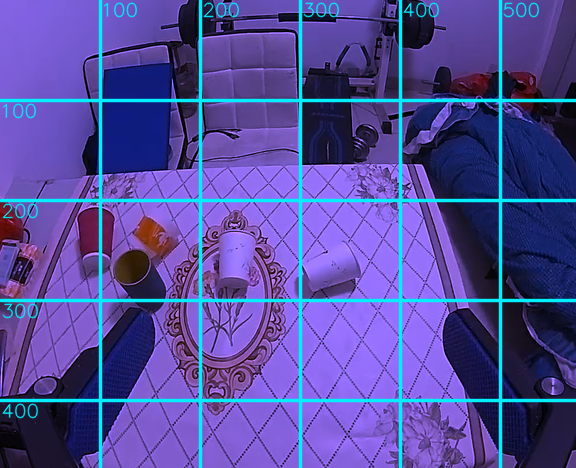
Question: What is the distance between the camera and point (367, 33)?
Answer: Roughly 201.8 cm

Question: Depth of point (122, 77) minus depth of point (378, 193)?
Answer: Roughly 38.2 cm

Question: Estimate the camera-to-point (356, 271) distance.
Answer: Roughly 58.2 cm

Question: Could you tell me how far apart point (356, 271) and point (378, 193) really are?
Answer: Roughly 24.9 cm

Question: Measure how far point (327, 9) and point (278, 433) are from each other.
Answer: Roughly 226.5 cm

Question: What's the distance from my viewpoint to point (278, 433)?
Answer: Roughly 46.2 cm

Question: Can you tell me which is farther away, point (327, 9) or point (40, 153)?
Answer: Point (327, 9)

